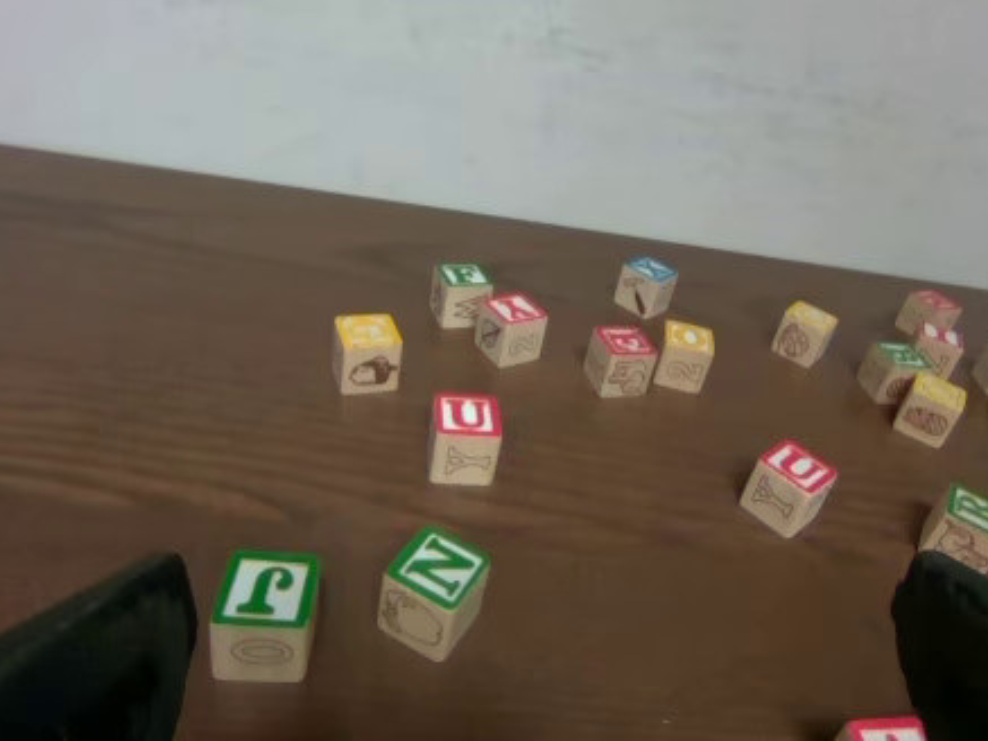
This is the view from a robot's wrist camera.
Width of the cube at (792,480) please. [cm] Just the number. 3.5
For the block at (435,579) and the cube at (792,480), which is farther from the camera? cube
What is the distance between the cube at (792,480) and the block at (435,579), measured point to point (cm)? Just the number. 17.9
